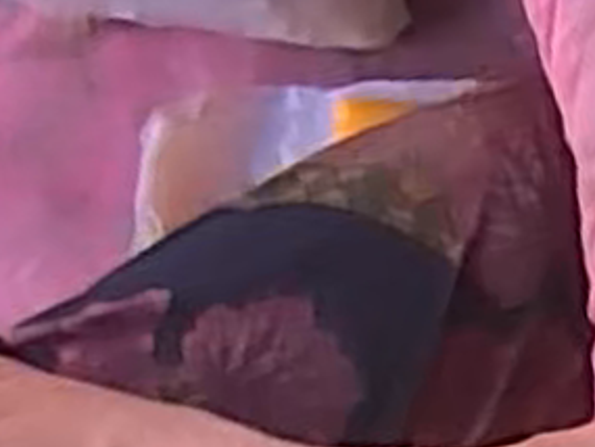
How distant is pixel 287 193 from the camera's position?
0.501m

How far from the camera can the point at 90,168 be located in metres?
1.091

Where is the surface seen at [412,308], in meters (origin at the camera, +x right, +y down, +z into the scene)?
(0.032, 0.024, 0.461)

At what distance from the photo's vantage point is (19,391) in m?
0.371

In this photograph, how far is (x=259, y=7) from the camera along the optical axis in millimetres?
937

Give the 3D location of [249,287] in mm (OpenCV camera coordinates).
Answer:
(-13, 18, 479)

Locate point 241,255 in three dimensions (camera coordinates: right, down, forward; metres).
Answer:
(-0.016, 0.009, 0.488)

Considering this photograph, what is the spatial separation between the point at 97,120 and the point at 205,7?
0.165 meters

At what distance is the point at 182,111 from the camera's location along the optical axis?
99.2 cm

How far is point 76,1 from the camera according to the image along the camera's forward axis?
0.932 meters

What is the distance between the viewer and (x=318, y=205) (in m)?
0.488

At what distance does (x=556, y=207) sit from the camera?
462 mm

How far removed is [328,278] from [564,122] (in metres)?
0.080

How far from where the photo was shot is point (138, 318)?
49.5cm

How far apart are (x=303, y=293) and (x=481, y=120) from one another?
71mm
